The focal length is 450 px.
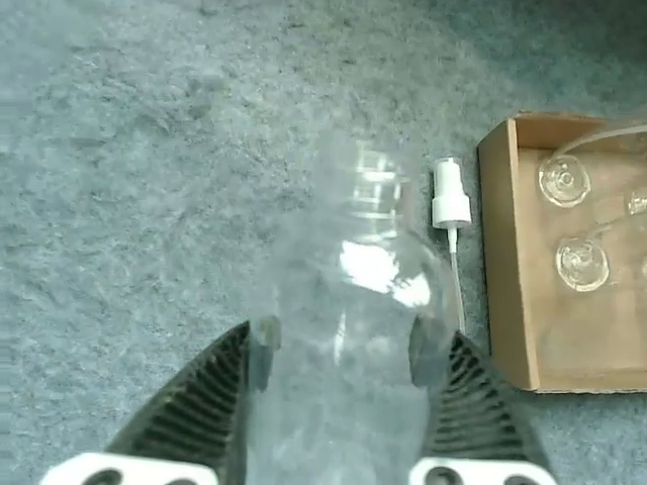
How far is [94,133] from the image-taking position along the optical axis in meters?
0.26

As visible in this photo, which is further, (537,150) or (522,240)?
(537,150)

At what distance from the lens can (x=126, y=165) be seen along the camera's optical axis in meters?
0.26

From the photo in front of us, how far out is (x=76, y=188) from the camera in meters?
0.26

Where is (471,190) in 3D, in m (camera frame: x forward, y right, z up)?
(0.295, 0.088, 0.034)

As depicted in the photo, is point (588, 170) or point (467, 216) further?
point (588, 170)

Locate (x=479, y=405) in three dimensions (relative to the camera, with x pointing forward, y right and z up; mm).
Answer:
(92, 29, -33)

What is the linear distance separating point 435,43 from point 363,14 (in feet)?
0.17

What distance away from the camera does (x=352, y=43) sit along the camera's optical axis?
299 mm

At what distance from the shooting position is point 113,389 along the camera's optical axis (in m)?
0.24

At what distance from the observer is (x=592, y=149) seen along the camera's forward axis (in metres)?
0.31

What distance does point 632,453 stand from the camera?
283 mm

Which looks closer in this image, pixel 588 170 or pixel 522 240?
pixel 522 240

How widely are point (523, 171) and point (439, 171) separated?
63 millimetres

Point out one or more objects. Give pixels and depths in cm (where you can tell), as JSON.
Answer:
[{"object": "cardboard box", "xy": [497, 263], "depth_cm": 27.0}, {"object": "clear bottle", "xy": [369, 274]}]

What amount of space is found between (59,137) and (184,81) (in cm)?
7.8

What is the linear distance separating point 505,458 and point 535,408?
0.23 metres

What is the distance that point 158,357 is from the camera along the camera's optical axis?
0.25 meters
